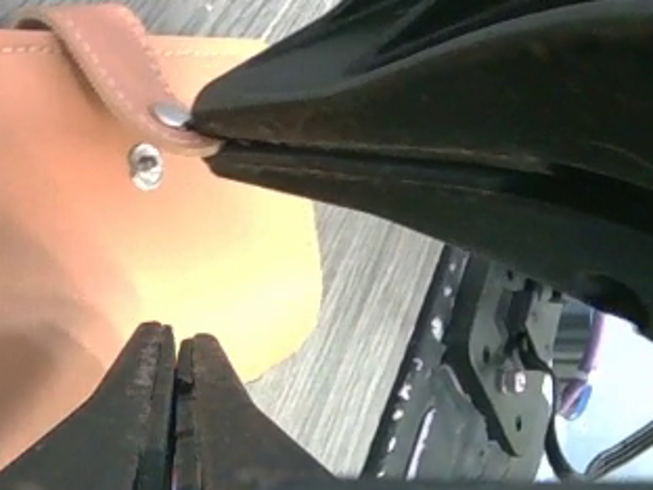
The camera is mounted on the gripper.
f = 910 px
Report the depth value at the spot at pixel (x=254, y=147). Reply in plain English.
That's 0.148 metres.
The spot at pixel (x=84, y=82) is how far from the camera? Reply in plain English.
Depth: 0.155 metres.
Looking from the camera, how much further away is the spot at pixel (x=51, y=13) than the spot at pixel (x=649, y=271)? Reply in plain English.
0.052 metres farther.
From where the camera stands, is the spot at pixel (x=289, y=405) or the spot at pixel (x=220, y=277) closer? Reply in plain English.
I'd say the spot at pixel (x=220, y=277).
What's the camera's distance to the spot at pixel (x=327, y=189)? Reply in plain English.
That's 0.140 metres.
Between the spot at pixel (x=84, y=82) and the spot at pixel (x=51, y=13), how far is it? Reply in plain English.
That's roughly 0.014 metres.
